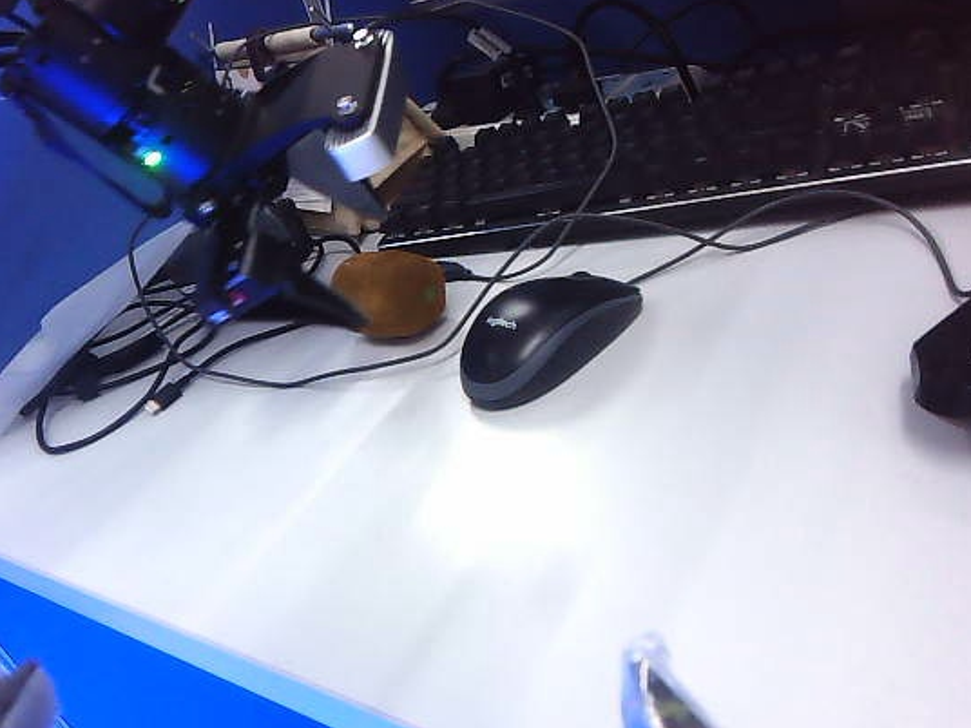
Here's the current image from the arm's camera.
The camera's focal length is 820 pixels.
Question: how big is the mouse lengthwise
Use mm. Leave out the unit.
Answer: 97

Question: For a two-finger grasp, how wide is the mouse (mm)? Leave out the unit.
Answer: 55

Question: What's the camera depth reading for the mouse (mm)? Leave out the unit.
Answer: 398

